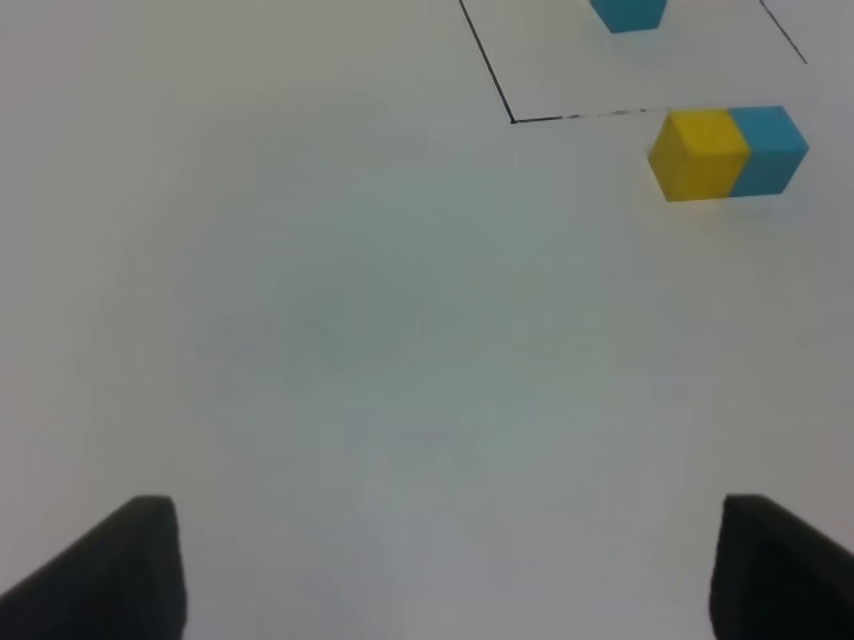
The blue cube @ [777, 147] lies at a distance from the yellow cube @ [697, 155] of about 5.1 cm.
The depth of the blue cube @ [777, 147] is 48.7 cm.
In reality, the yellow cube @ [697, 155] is 6.0 cm wide.
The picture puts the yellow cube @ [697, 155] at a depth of 47.9 cm.
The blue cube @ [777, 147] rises 3.5 cm from the table.
